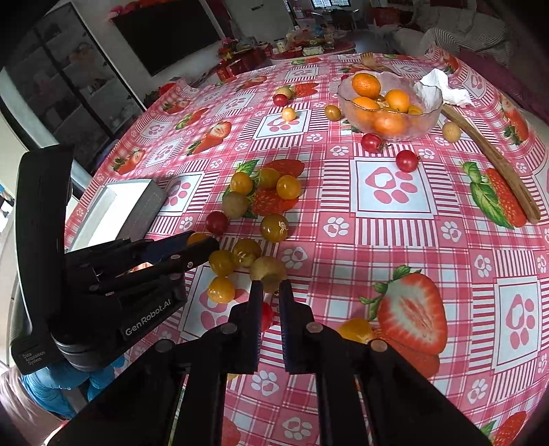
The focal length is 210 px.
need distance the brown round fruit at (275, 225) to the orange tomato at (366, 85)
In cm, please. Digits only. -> 19.9
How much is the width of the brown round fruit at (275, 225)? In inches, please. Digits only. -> 0.8
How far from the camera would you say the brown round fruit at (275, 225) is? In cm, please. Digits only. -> 15.5
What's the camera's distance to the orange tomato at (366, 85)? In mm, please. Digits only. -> 180
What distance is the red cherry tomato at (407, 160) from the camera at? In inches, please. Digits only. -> 5.8
